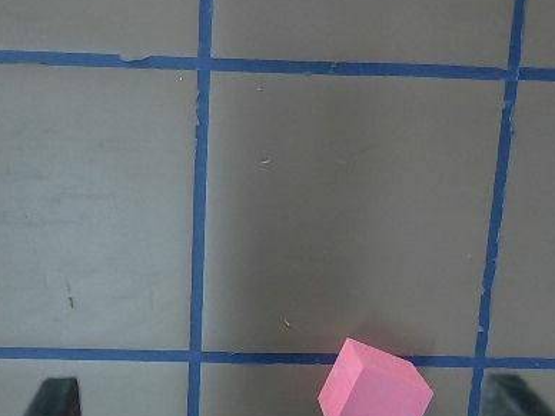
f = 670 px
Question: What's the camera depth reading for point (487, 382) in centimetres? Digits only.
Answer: 57.2

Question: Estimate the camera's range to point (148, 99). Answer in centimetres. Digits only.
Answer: 51.1

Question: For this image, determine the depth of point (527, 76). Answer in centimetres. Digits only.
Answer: 53.5

